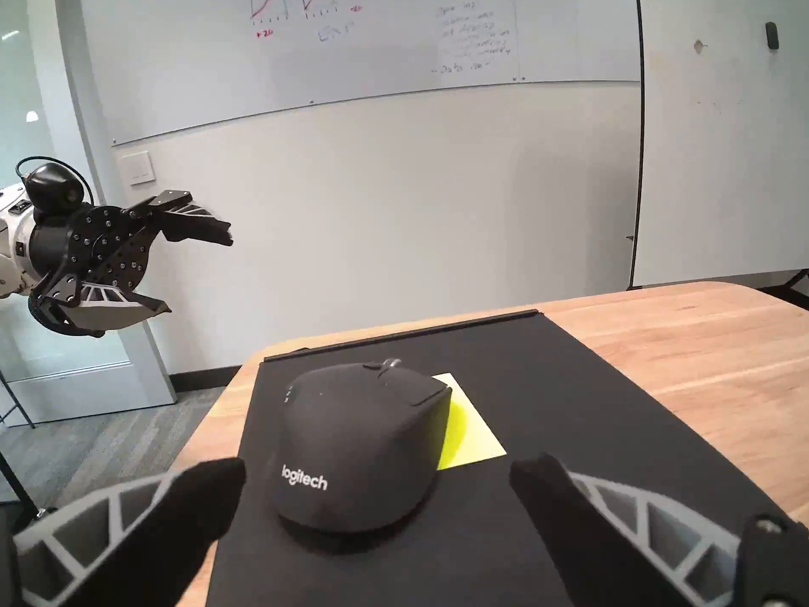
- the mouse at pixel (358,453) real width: 66 millimeters
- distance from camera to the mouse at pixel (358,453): 145 millimeters
